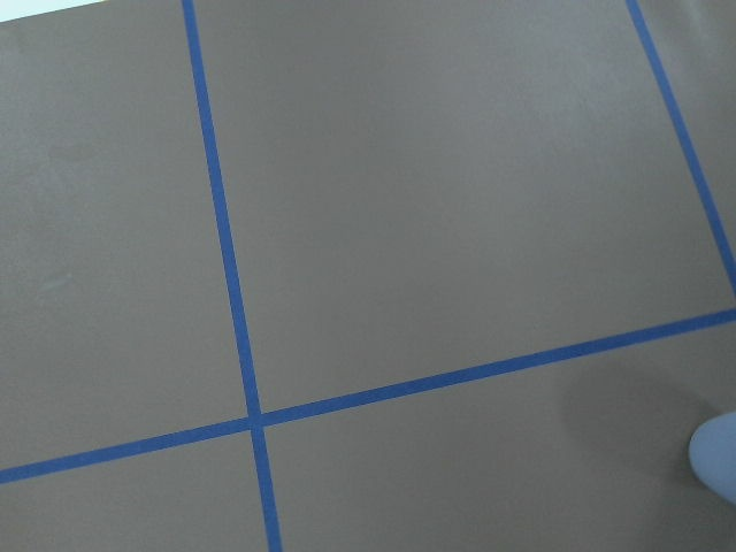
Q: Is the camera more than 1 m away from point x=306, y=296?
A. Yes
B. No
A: B
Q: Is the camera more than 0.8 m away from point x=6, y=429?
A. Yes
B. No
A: B
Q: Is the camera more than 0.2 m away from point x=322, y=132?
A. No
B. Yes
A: B
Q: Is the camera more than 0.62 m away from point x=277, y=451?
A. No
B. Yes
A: A
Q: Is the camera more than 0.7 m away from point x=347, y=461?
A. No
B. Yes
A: A
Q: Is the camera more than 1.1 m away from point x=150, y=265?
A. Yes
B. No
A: B
